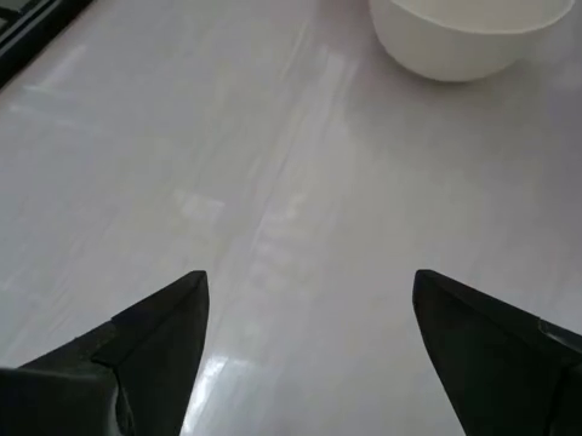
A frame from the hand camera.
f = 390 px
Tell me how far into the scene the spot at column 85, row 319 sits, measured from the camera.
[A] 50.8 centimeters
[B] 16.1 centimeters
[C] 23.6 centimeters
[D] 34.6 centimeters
[C] 23.6 centimeters
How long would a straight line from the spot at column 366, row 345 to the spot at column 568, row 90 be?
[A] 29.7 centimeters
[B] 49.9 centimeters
[A] 29.7 centimeters
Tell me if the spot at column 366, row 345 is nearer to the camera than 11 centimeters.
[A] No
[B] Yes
[A] No
